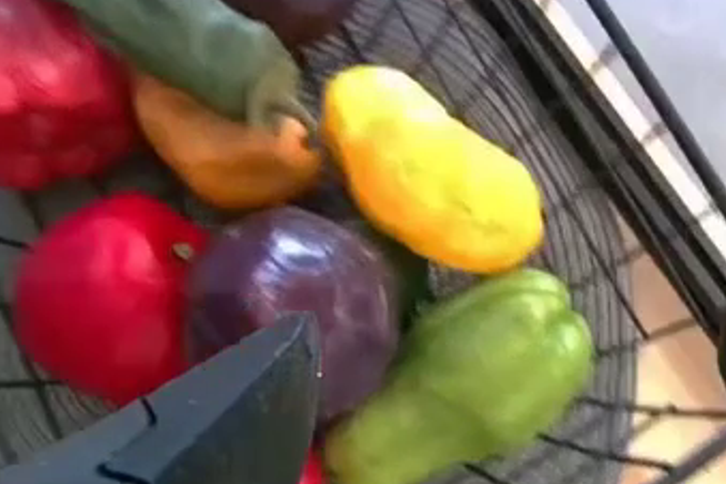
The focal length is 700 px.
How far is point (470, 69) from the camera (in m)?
0.346
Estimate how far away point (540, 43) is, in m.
0.352
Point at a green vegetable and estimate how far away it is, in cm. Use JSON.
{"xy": [491, 373], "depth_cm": 22.7}
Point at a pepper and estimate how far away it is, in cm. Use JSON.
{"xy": [442, 191], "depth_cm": 22.8}
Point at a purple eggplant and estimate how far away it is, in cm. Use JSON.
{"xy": [285, 262], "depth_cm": 20.0}
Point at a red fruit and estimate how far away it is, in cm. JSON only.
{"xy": [106, 266], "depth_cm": 21.6}
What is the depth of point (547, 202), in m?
0.331
